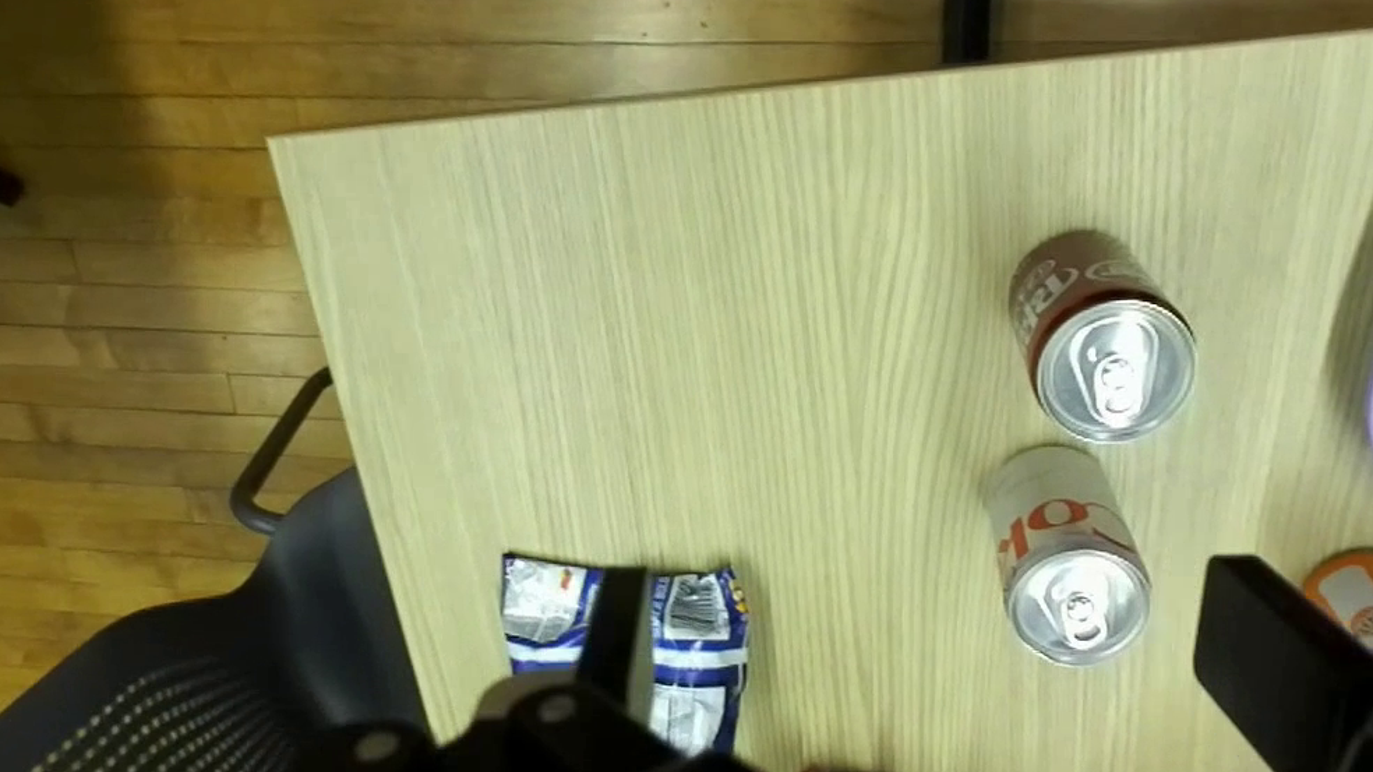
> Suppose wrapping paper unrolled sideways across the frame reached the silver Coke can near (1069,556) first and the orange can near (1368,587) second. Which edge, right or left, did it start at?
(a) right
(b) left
b
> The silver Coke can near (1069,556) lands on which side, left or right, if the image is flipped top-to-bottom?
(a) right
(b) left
a
